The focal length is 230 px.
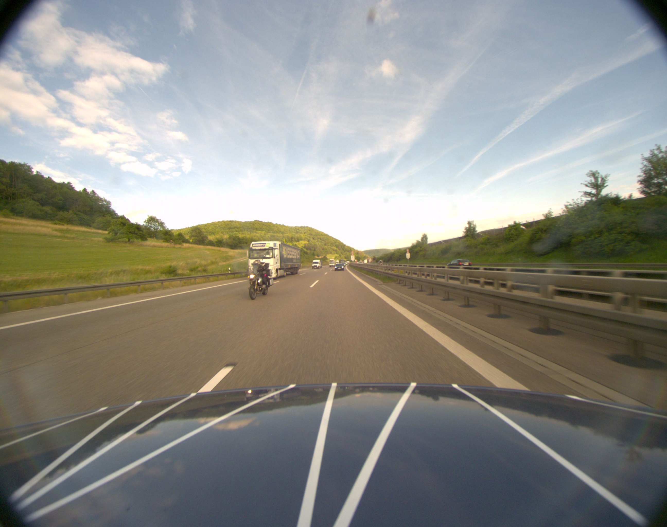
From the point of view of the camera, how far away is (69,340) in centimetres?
561

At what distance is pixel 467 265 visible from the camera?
28.6 meters

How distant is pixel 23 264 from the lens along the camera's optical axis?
100 ft

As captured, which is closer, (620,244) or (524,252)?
(620,244)

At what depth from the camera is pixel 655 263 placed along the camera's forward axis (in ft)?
61.4

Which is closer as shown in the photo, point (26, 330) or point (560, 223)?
point (26, 330)

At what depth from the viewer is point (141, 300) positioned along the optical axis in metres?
12.0

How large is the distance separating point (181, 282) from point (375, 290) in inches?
625

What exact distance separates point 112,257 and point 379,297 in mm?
56788

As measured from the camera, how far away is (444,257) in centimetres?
6023

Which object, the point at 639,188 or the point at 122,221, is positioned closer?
the point at 639,188

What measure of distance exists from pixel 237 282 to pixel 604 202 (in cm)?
4031

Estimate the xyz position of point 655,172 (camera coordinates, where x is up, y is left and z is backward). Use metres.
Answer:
(9.44, -32.37, -23.66)

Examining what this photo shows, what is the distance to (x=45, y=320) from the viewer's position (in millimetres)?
7809

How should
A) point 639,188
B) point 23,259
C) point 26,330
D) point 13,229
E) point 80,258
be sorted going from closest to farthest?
point 26,330 → point 639,188 → point 23,259 → point 80,258 → point 13,229

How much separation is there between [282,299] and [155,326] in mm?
5056

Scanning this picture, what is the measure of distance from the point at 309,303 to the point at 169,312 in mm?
5139

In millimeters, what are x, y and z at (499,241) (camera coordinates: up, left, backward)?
(4434, -30134, -42837)

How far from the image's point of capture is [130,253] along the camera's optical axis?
169ft

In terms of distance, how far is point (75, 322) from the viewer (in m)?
7.45

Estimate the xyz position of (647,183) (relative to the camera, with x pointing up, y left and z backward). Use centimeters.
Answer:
(847, -3202, -2401)

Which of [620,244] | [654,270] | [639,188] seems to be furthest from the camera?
[639,188]

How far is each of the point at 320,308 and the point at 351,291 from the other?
4.63 meters
